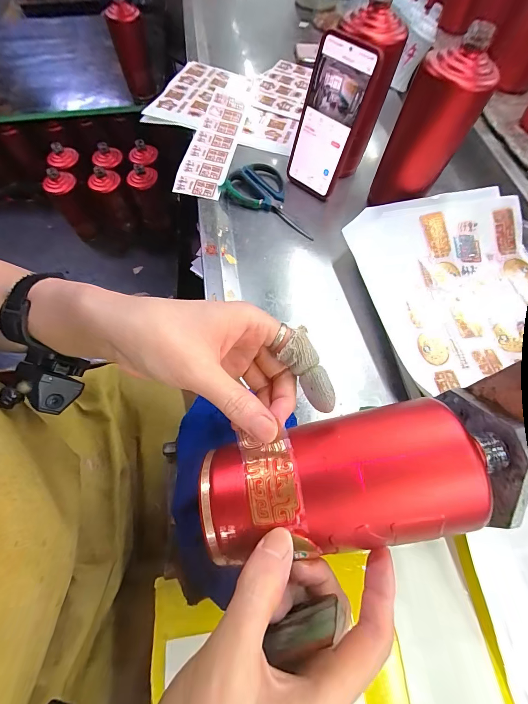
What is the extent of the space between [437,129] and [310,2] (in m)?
0.729

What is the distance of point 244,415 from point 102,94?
3.987ft

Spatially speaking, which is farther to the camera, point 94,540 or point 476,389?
point 94,540

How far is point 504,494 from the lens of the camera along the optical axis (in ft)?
0.676

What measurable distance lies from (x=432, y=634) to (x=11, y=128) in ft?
4.405

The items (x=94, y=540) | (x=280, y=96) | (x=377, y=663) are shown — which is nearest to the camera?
(x=377, y=663)

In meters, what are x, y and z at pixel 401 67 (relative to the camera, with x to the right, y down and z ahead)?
(0.289, -0.598, 0.642)

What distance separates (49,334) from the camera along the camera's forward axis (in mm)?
235

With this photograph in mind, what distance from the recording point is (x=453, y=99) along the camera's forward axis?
337mm

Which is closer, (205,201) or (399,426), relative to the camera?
(399,426)

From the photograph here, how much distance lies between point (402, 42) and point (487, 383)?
43.0 centimetres

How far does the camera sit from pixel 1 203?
3.361ft

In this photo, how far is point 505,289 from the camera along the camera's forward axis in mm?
397

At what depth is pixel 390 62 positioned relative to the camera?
0.375 meters

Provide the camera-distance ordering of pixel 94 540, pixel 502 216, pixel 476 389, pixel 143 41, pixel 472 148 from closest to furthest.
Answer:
pixel 476 389, pixel 94 540, pixel 502 216, pixel 472 148, pixel 143 41

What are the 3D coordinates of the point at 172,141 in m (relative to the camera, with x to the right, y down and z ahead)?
(-0.277, -0.640, 0.929)

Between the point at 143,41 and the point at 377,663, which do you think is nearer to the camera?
the point at 377,663

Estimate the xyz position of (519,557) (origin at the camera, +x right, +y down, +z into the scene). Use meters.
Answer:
(0.223, 0.179, 0.266)

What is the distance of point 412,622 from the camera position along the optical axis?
26.4 cm

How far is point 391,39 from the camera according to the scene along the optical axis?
0.367 m

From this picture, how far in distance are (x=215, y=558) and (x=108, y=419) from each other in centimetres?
23.5

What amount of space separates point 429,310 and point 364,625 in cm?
32.8

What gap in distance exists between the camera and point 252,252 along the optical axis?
1.393 ft
